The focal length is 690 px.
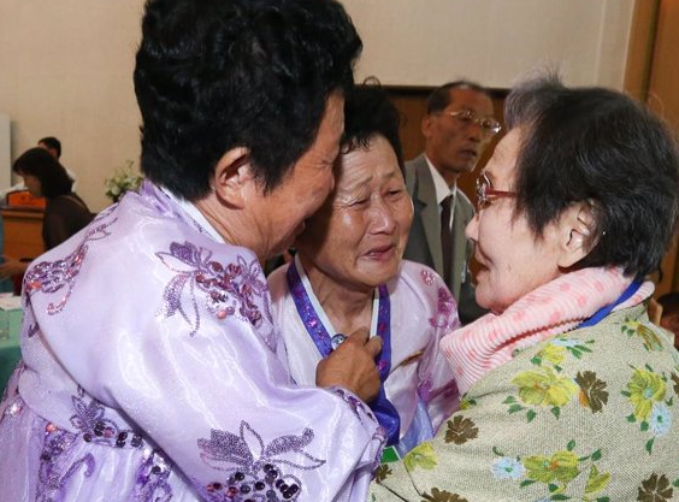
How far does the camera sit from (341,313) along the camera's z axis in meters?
1.70

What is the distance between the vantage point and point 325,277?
1.69m

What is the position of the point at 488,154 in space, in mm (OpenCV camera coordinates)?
(1421, -919, 6552)

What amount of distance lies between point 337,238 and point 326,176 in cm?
53

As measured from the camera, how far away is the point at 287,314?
1.67 metres

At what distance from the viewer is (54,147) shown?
794cm

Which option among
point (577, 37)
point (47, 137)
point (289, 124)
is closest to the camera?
point (289, 124)

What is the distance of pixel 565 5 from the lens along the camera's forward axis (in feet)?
20.9

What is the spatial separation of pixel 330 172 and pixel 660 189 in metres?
0.49

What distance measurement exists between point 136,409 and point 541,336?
542 mm

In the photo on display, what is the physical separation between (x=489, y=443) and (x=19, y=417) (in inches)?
26.2

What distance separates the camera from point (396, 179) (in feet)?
5.44

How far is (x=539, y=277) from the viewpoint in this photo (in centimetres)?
104

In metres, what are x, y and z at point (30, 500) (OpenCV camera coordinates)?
(-0.43, 0.35, 0.96)

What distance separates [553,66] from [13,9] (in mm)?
9470

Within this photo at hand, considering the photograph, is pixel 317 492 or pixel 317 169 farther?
pixel 317 169

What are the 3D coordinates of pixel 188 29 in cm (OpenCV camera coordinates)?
(-20, -30, 94)

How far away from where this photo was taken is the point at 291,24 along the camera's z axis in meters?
0.97

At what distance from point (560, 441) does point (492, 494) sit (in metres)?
0.11

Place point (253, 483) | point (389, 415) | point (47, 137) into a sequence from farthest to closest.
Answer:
point (47, 137)
point (389, 415)
point (253, 483)

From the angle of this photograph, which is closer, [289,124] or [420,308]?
[289,124]

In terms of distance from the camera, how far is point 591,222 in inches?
38.3

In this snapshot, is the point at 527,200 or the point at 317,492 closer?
the point at 317,492
